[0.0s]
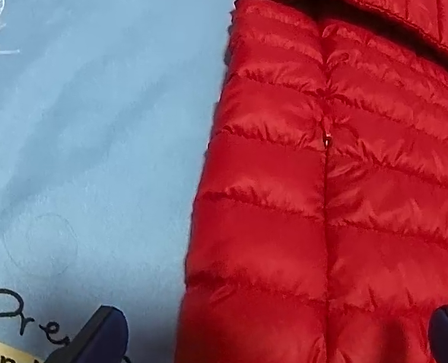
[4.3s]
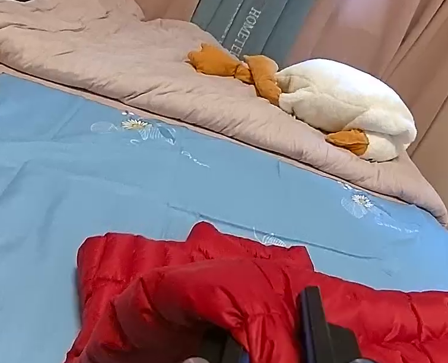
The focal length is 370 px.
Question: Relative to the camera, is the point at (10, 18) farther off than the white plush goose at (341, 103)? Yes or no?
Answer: No

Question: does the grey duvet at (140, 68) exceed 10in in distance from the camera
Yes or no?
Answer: Yes

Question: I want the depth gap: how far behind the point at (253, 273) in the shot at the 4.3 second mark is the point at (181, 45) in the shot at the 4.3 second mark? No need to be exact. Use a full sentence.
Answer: From the viewpoint, the point at (181, 45) in the shot at the 4.3 second mark is farther than the point at (253, 273) in the shot at the 4.3 second mark by approximately 44in.

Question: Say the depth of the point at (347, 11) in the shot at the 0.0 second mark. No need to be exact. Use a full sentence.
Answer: Looking through the camera, the point at (347, 11) in the shot at the 0.0 second mark is about 9in away.

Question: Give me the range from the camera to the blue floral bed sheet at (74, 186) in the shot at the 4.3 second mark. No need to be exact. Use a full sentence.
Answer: From where the picture was taken, the blue floral bed sheet at (74, 186) in the shot at the 4.3 second mark is about 21in away.

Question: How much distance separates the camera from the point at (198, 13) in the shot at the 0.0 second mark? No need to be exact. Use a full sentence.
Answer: The z-distance from the camera to the point at (198, 13) in the shot at the 0.0 second mark is 9in.

